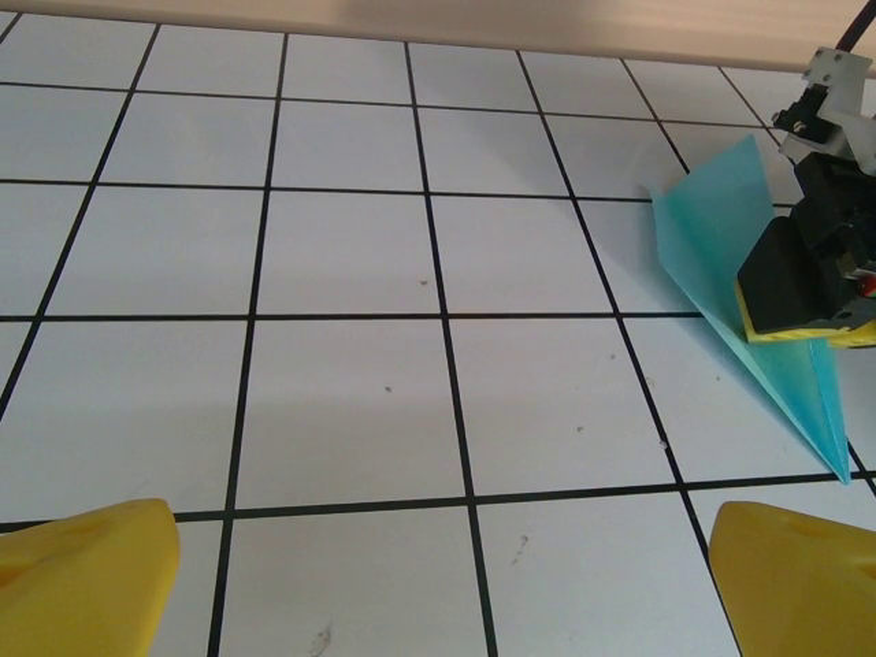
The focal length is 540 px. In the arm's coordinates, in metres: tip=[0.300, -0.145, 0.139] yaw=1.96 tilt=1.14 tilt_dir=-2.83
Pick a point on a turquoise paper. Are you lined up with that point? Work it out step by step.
Turquoise paper: pixel (716, 212)
Going straight down, the gripper lands at: (387, 646)
Offset right in the picture ~ 0.200 m
Offset up in the picture ~ 0.248 m
Picture right, in the arm's axes = (cos(yaw), sin(yaw)) = (cos(1.96), sin(1.96)) = (-0.379, 0.925)
Picture up, in the arm's axes = (-sin(yaw), cos(yaw)) = (-0.925, -0.379)
Move = offset right * picture right + offset up * picture up = 0.200 * (-0.379, 0.925) + 0.248 * (-0.925, -0.379) = (-0.305, 0.091) m
Goal = tip + move = (0.300, -0.145) + (-0.305, 0.091) = (-0.005, -0.054) m
Distance to move = sqrt((-0.305)**2 + 0.091**2) = 0.318 m
Lined up (within 0.02 m)? 0.318 >= 0.02, so no
